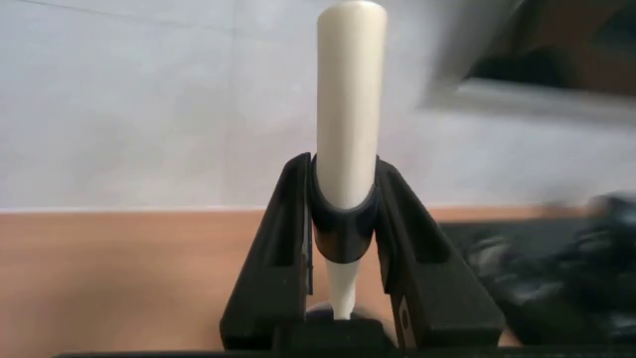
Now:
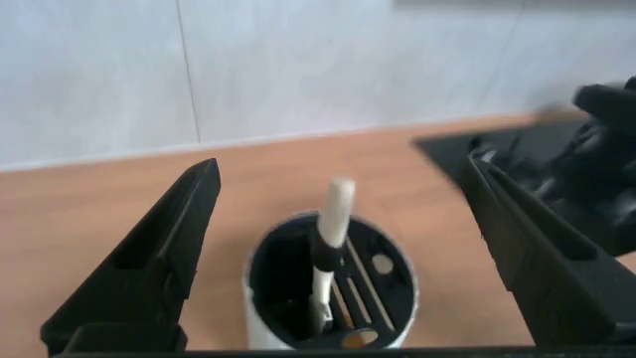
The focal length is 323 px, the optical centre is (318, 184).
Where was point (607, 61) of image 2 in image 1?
[608, 168]
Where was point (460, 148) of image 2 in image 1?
[465, 236]
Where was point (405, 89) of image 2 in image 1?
[418, 176]
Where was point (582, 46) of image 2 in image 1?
[585, 153]
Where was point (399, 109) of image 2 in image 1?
hidden
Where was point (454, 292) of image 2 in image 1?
out of view
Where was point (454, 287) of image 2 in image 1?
out of view
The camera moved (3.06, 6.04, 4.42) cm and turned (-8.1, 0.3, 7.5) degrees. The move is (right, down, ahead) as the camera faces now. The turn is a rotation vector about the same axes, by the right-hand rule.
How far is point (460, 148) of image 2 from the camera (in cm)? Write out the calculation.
In image 1: (465, 236)
Lens distortion: small
Without the rotation = (465, 236) rotated by (8.1, -0.3, -7.5) degrees = (464, 171)
Disparity in y = 171 - 148 = 23 px
Pixels from centre = 171 - 184 = -13 px
Depth = (focal length * move down - pixels from centre * move ahead) / disparity = (323 * 6.04 - (-13) * 4.42) / 23 = (1950.92 - (-57.46)) / 23 = 2008.38 / 23 = 87.3 cm
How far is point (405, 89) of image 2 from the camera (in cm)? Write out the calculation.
In image 1: (418, 176)
Lens distortion: small
Without the rotation = (418, 176) rotated by (8.1, -0.3, -7.5) degrees = (413, 117)
Disparity in y = 117 - 89 = 28 px
Pixels from centre = 117 - 184 = -67 px
Depth = (focal length * move down - pixels from centre * move ahead) / disparity = (323 * 6.04 - (-67) * 4.42) / 28 = (1950.92 - (-296.14)) / 28 = 2247.06 / 28 = 80.3 cm
